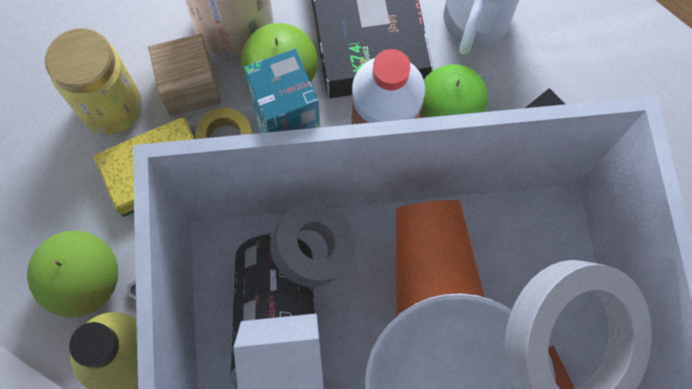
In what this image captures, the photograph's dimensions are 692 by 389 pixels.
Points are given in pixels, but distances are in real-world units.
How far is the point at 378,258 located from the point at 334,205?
0.062 meters

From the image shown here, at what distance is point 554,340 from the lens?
686 mm

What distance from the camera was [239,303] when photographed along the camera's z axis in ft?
2.035

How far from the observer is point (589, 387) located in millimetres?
556

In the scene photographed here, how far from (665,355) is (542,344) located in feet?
0.417

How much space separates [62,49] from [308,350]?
0.339m

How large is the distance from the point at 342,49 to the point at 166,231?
25.0 cm

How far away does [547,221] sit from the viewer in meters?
0.719

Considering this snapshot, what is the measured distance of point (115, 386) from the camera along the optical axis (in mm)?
562

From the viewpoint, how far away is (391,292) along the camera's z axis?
698 mm

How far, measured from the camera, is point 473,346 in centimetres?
59.8

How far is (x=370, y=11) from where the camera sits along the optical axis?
746 mm

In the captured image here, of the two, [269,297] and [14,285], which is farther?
[14,285]

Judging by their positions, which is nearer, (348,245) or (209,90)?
(348,245)

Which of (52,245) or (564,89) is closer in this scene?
(52,245)

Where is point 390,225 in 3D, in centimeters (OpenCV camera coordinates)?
(4.0, 2.8, 71.7)

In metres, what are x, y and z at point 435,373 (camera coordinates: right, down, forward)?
(0.068, 0.137, 0.604)

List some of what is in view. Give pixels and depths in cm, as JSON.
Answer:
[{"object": "block", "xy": [184, 74], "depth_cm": 70.9}, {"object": "bottle", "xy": [387, 89], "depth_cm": 63.1}, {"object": "cup", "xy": [433, 253], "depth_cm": 61.5}, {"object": "mug", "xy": [488, 25], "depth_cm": 73.8}]
